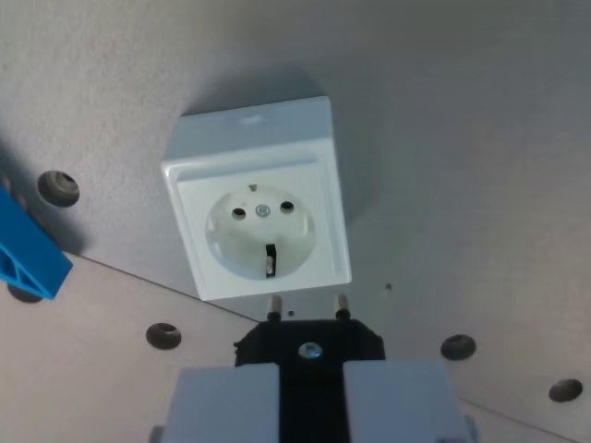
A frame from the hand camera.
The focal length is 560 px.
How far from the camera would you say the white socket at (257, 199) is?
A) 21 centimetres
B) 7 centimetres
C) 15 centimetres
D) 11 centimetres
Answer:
A
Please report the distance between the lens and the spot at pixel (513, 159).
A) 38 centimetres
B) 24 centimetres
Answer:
B
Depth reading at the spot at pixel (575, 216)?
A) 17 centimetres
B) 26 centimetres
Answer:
B
